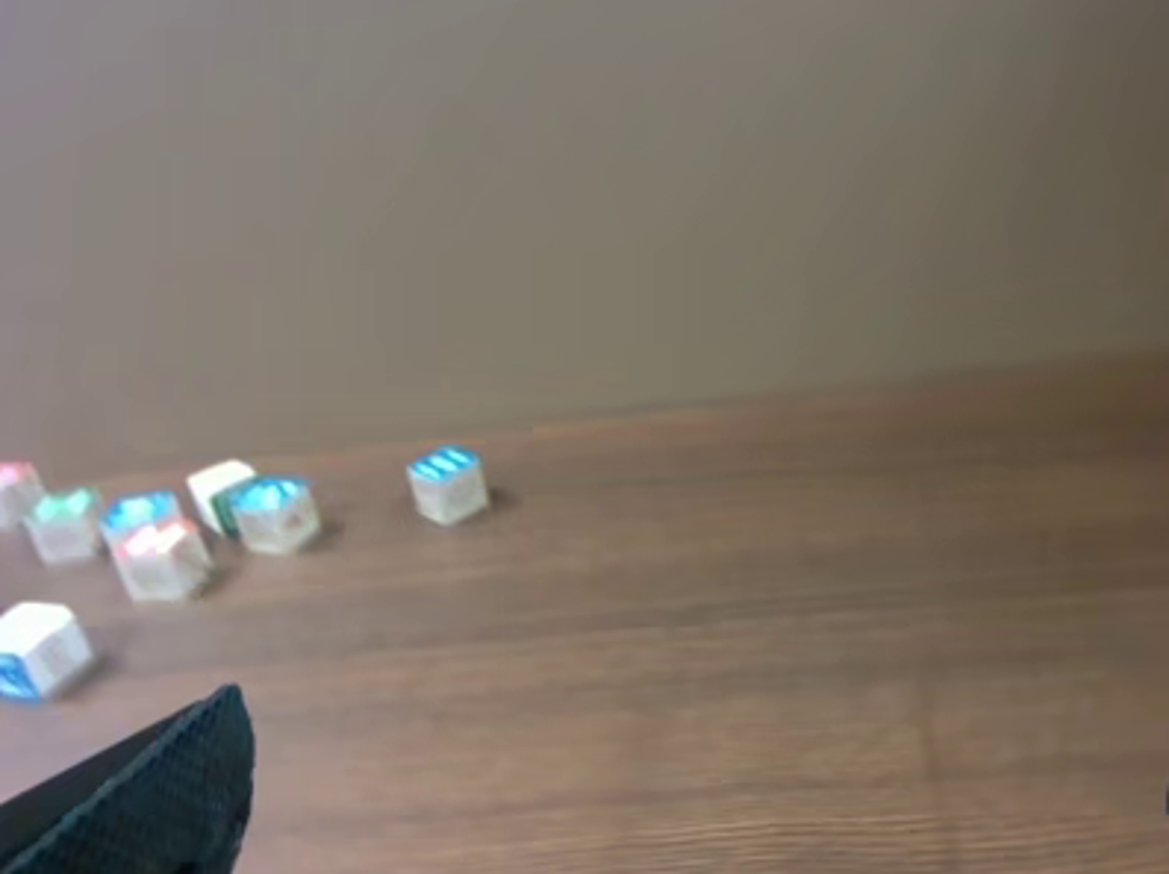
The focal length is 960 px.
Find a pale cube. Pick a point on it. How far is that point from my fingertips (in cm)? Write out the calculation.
Where the fingertips would meet: at (710, 750), depth ~ 9.5 cm
Pale cube: at (30, 651), depth ~ 42.1 cm
Ahead = object depth - fingertip depth = 42.1 - 9.5 = 32.6 cm
Right of the fingertips ~ -30.3 cm
Down from the fingertips ~ 7.8 cm
Total distance = sqrt(ahead**2 + right**2 + down**2) = sqrt(32.6**2 + (-30.3)**2 + 7.8**2) = 45.2 cm
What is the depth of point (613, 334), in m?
0.628
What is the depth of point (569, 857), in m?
0.319
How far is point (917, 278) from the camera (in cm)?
62.0
